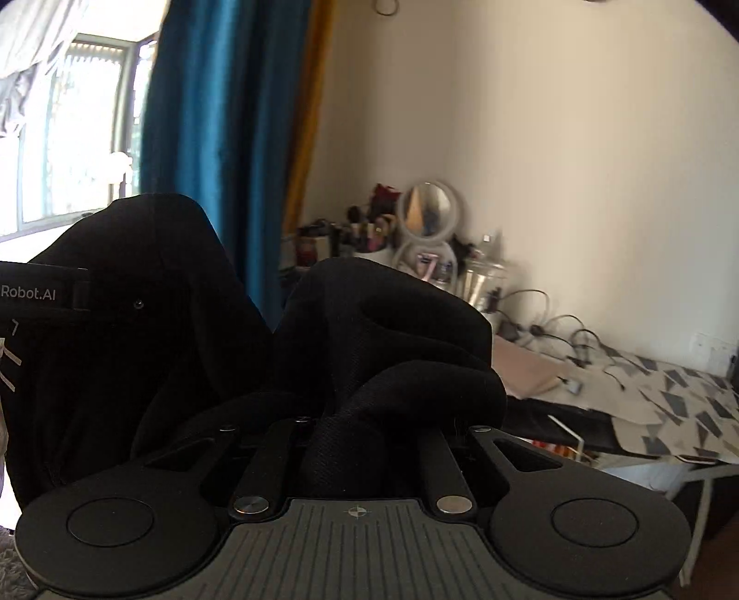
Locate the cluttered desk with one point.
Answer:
(647, 383)

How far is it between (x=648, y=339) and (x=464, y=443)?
4.510 ft

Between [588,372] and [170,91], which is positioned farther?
[588,372]

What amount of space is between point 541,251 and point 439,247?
366 mm

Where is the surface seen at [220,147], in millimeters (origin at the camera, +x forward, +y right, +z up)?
(571, -250, 327)

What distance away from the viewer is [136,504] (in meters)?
0.05

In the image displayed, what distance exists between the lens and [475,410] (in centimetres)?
10.0

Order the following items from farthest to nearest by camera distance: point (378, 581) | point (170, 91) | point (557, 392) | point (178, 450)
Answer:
point (557, 392) → point (170, 91) → point (178, 450) → point (378, 581)

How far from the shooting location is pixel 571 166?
3.034 ft

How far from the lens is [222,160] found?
58.2cm

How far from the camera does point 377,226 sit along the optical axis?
1.26 metres

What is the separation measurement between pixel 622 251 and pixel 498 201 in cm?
49.0

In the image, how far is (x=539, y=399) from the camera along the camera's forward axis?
0.69m

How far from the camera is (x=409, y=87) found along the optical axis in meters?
1.07

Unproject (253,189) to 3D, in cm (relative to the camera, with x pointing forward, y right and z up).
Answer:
(67.7, -20.7, 27.5)

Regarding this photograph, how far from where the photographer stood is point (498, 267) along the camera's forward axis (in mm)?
1107

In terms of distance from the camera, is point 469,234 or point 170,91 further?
point 469,234

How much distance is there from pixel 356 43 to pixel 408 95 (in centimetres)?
34.6
